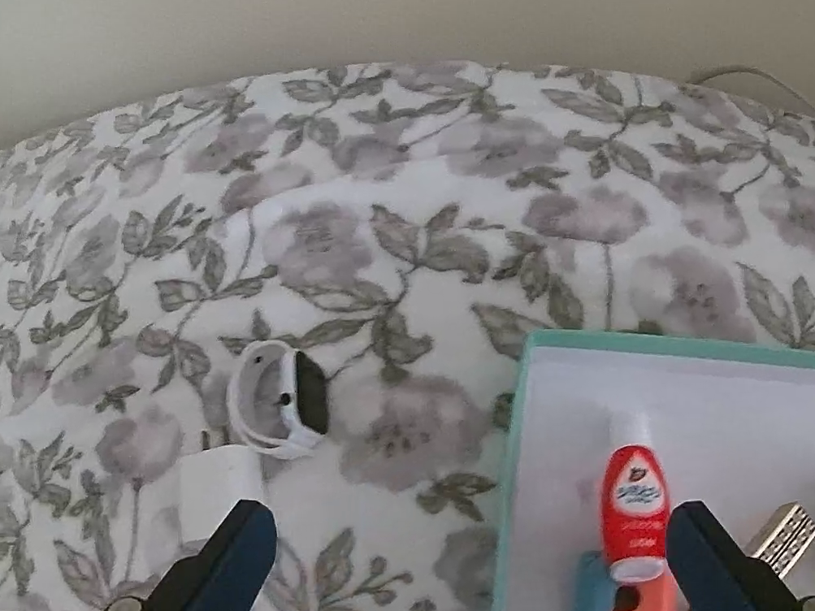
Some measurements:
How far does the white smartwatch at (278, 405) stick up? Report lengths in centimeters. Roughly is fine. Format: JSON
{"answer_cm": 3}
